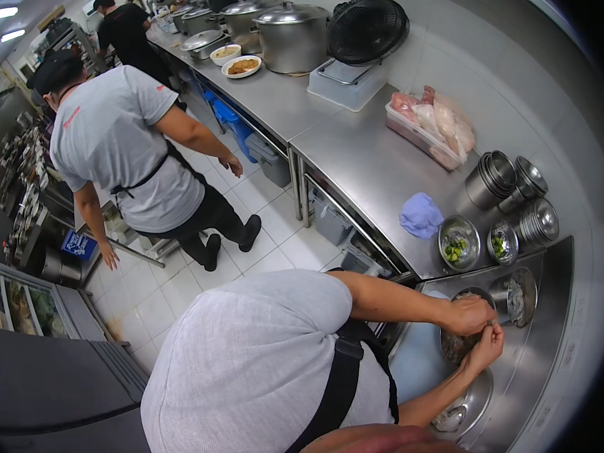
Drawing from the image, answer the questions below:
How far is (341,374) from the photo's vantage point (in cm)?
16.1

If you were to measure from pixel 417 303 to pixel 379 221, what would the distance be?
13.96 inches

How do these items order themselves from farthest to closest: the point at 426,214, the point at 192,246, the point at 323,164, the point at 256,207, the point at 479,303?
the point at 256,207
the point at 192,246
the point at 323,164
the point at 426,214
the point at 479,303

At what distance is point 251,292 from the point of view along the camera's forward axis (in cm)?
18.0

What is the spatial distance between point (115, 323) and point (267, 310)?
6.949ft

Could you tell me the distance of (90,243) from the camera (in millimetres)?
1384

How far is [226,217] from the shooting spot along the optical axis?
43.60 inches

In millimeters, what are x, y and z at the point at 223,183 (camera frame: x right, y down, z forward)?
(-637, -354, 1798)

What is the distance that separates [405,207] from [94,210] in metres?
1.118

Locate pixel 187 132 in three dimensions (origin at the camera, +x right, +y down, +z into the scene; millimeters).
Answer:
(-317, -266, 556)

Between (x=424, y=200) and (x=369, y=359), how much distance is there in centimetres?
60.6

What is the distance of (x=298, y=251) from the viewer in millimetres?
1562

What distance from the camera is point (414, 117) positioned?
0.698m

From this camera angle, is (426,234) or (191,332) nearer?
(191,332)

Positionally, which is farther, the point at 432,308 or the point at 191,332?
the point at 432,308

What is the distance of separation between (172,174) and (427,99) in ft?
3.087

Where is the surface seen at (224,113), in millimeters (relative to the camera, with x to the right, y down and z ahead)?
(-491, -739, 1325)

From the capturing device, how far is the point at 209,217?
0.991 m

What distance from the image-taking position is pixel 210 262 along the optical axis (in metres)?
1.521

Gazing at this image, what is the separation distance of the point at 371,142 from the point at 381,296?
26.93 inches

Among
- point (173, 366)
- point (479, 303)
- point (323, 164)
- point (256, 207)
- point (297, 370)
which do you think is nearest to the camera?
point (173, 366)

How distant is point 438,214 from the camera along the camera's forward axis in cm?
66.2

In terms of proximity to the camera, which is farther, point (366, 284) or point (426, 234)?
point (426, 234)
